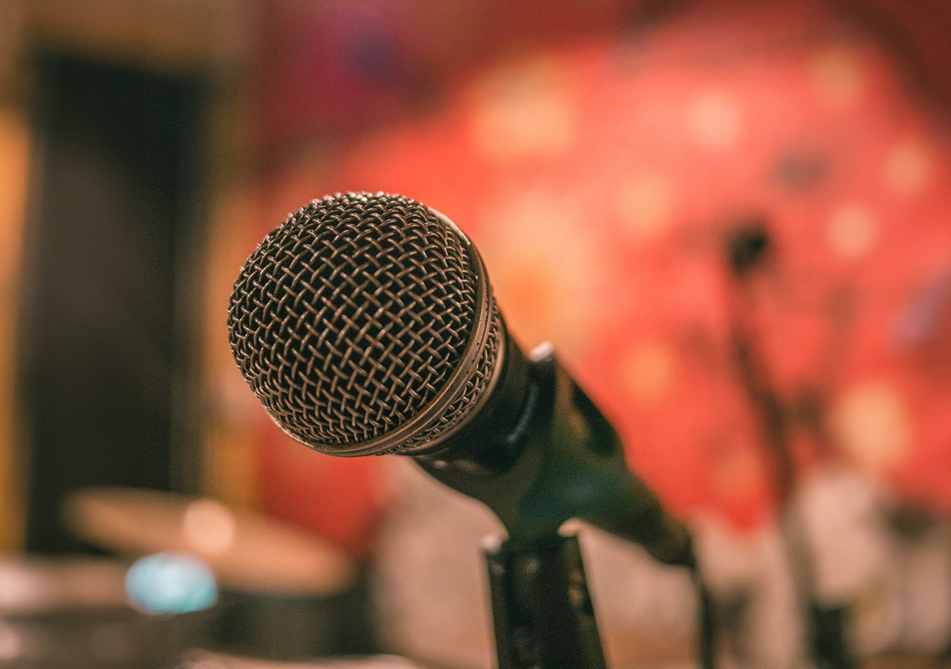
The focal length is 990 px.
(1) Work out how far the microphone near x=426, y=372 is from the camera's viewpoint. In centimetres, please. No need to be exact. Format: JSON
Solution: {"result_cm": 21}
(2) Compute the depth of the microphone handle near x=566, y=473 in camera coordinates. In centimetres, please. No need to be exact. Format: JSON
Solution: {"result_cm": 23}
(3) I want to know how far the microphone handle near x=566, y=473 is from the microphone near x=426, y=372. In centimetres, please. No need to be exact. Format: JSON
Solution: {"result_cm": 4}
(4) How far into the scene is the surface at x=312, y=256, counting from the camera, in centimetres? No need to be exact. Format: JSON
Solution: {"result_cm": 21}
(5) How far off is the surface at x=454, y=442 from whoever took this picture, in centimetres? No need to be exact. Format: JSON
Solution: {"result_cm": 22}
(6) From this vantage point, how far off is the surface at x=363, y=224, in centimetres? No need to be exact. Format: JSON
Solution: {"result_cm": 21}
